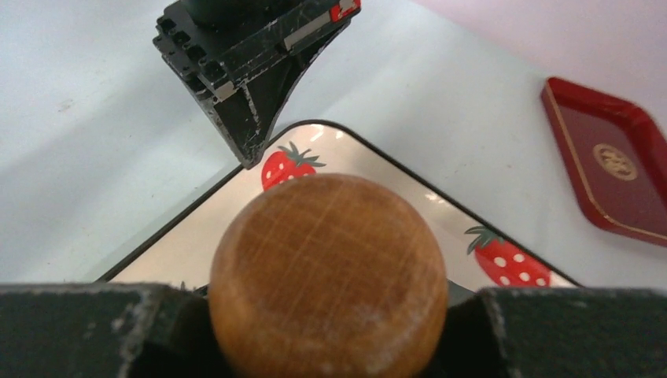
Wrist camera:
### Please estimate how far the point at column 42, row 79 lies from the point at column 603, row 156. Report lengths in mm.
Approx. 589 mm

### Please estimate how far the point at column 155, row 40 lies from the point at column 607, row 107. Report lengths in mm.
Approx. 564 mm

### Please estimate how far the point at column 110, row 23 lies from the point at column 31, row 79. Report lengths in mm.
Approx. 101 mm

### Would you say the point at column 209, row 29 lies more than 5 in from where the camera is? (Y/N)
Y

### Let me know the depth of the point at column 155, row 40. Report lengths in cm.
Approx. 18.3 cm

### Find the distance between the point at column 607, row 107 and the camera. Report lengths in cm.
Approx. 47.3 cm

